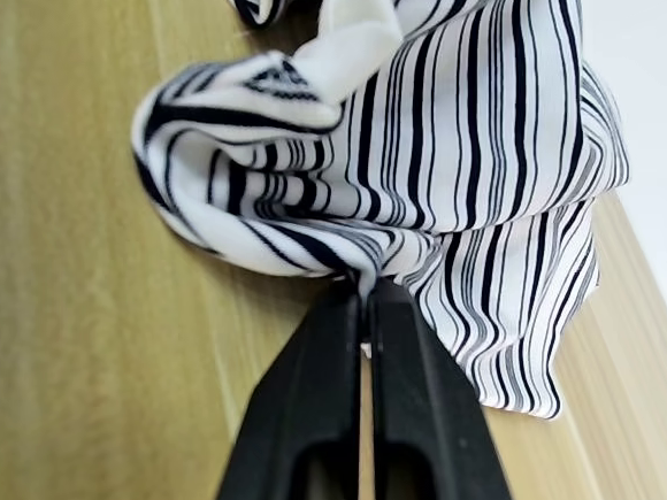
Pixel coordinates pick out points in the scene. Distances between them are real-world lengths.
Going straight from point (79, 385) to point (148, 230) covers thirty-seven millimetres.
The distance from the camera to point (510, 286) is one hundred fifty millimetres.
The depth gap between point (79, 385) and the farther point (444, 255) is sixty-four millimetres.
